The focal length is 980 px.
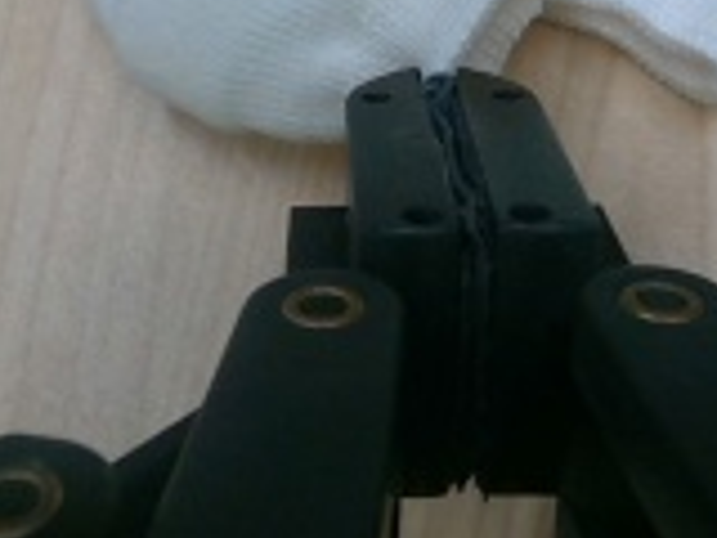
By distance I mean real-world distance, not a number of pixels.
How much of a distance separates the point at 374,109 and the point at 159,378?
0.143 ft

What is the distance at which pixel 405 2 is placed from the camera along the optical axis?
9.2 cm

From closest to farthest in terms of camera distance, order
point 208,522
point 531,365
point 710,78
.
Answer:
point 208,522 < point 531,365 < point 710,78

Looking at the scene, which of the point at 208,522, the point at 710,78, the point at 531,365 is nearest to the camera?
the point at 208,522

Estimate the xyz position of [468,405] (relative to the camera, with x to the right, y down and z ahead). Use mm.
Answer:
(9, 11, 83)

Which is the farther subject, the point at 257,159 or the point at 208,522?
the point at 257,159

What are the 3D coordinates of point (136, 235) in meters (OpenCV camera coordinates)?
(-0.027, -0.004, 0.118)

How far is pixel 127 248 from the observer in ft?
0.388

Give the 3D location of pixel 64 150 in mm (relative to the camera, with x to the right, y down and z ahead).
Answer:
(-37, -15, 123)

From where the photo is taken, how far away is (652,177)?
109mm

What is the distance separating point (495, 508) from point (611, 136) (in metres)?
0.043

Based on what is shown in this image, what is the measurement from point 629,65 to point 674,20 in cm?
1.5

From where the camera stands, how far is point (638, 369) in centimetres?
6.8

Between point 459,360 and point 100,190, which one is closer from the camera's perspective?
point 459,360

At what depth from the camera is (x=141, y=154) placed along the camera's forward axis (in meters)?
0.121

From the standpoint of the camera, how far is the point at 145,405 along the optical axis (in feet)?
0.373

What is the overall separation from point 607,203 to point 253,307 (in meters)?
0.052

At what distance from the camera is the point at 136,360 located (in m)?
0.115

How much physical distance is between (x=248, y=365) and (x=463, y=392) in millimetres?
22

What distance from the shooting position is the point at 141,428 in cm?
11.3

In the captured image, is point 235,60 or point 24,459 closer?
point 24,459

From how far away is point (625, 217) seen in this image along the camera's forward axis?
0.109m
